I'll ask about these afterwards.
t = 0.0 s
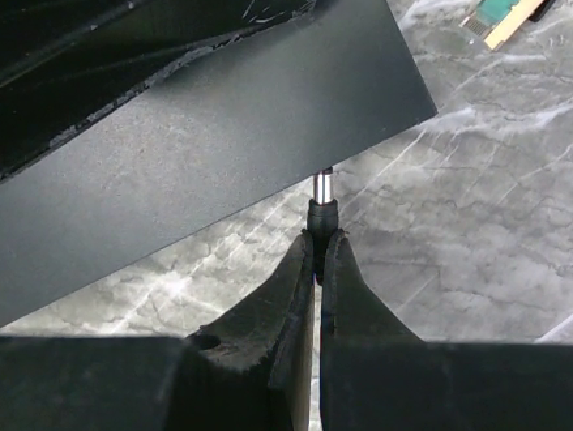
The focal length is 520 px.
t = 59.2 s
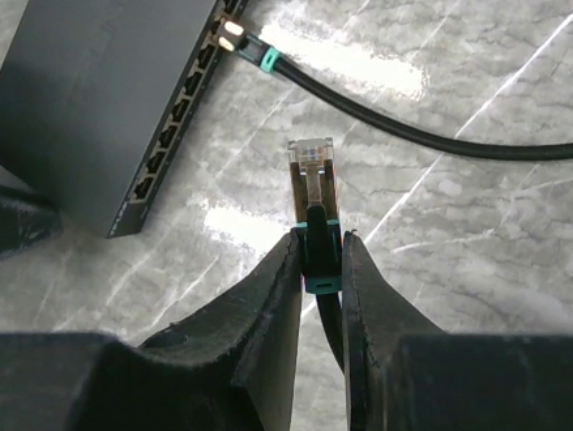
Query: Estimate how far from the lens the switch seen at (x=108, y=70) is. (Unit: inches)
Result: 10.0 in
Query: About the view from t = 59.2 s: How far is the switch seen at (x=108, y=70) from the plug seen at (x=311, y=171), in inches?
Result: 6.3 in
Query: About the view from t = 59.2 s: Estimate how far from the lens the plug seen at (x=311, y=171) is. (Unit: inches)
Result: 5.4 in
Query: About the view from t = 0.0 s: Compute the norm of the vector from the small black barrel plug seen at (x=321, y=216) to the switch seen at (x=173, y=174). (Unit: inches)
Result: 1.7 in
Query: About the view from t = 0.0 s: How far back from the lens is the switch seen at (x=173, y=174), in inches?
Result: 5.7 in
